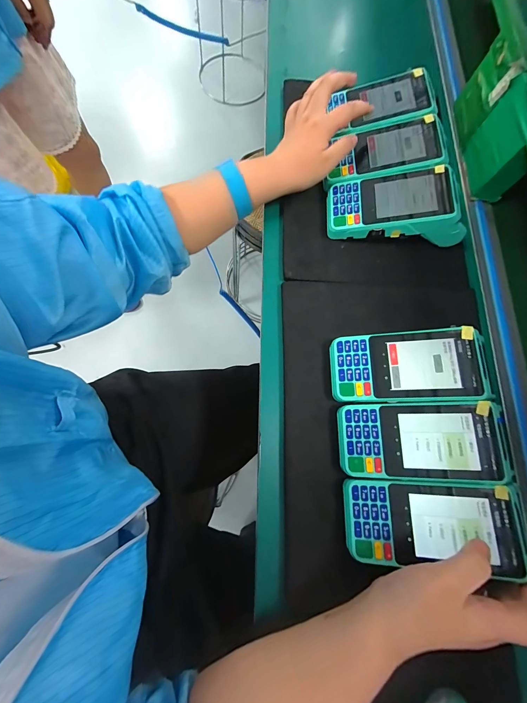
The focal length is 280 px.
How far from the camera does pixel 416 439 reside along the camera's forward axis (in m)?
0.276

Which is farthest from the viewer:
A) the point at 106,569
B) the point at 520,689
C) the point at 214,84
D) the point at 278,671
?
the point at 214,84

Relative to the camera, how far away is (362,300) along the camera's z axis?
1.161ft

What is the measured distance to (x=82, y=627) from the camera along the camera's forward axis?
185 millimetres

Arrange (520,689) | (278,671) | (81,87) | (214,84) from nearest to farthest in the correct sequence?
(278,671) < (520,689) < (81,87) < (214,84)

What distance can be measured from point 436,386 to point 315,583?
9.05 inches

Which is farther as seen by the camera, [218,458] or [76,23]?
[76,23]

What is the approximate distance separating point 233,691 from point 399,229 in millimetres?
483

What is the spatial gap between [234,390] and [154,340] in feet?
2.839

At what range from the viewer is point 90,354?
3.902 feet

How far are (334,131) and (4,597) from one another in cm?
51.2

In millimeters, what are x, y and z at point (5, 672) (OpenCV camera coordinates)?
(-122, 152, 131)

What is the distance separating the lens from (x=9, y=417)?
181 millimetres

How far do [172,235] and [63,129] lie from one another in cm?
56.6

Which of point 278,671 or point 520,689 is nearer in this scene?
point 278,671

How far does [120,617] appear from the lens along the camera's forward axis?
0.670ft

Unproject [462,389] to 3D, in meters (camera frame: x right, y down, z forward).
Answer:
(0.196, 0.038, 0.274)

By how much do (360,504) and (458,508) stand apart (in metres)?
0.086

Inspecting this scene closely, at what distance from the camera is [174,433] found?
1.581ft

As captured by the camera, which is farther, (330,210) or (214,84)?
(214,84)

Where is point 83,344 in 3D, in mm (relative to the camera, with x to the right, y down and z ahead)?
(-771, -30, 1196)

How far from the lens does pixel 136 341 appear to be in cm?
125.4

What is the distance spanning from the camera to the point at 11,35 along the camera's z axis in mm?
447
